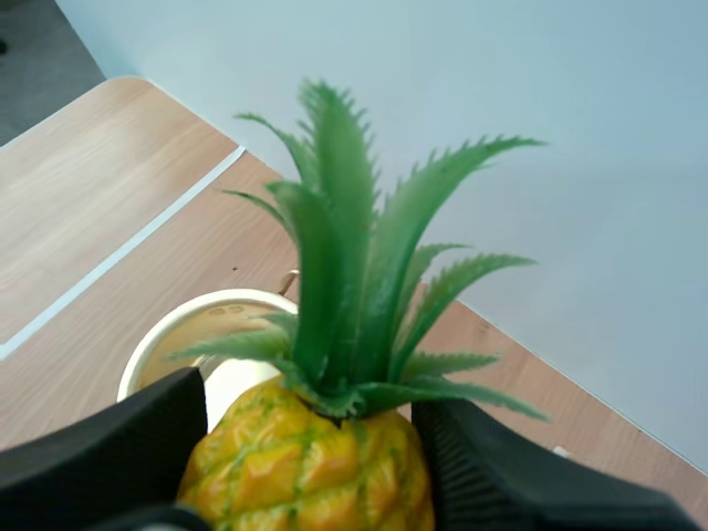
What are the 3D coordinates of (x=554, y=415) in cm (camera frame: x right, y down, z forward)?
(17.6, 12.9, 37.8)

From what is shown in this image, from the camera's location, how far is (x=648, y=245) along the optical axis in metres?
0.23

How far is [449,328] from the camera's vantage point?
41.3 centimetres

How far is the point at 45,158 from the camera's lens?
499mm

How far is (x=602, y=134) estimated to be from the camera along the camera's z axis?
0.659 feet

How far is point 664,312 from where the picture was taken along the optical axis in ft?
0.85

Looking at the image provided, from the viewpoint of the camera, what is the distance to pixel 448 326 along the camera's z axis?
414mm

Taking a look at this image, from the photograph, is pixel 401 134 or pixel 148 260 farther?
pixel 148 260

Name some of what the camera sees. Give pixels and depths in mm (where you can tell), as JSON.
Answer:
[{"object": "open gold pot", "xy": [181, 333], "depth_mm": 339}, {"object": "pineapple", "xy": [315, 459]}]

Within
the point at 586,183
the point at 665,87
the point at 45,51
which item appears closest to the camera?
the point at 665,87

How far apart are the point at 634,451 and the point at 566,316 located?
14.7 cm

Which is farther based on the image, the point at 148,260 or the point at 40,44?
the point at 40,44

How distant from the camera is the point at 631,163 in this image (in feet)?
0.66

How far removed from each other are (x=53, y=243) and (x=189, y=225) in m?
0.14

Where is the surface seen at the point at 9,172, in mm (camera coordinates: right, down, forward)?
(-401, -113, 490)

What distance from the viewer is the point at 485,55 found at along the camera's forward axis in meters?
0.21

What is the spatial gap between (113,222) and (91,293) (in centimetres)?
8.3

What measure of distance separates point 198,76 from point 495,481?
1.599 ft
